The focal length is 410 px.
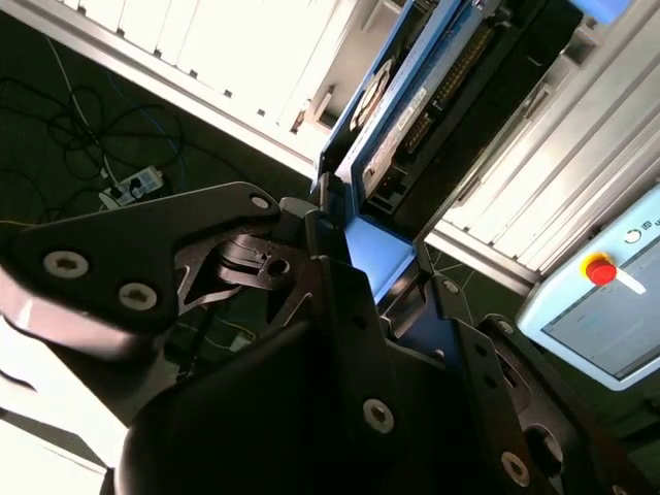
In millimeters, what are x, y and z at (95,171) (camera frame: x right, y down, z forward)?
(-789, -249, 1370)

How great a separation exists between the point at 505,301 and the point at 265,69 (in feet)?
4.845

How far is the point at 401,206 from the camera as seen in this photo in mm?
136

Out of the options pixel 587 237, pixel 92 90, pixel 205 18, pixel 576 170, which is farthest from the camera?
pixel 92 90

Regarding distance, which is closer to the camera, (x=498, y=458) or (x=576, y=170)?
(x=498, y=458)

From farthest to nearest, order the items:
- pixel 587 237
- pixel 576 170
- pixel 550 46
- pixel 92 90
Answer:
pixel 92 90 → pixel 587 237 → pixel 576 170 → pixel 550 46

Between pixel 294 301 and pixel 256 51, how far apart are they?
15.24 inches

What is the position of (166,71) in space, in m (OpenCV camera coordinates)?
(-0.171, -0.183, 0.427)

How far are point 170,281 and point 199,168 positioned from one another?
1.371 metres

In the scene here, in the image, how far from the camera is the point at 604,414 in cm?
188.1

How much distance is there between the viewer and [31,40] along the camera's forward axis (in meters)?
1.186

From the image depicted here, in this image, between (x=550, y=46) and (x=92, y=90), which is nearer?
(x=550, y=46)

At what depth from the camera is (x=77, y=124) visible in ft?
4.260

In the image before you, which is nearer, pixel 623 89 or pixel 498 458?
pixel 498 458

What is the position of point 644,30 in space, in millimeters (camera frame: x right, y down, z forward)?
(305, -208, 390)

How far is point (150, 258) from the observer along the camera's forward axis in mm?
77

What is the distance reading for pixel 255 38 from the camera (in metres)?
0.409

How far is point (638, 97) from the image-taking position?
42.0cm

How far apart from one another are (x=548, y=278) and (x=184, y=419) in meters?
0.530

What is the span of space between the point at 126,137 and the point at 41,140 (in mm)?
286

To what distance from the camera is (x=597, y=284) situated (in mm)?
470

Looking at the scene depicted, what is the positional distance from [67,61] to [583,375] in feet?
7.423

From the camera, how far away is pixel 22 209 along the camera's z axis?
4.697 ft
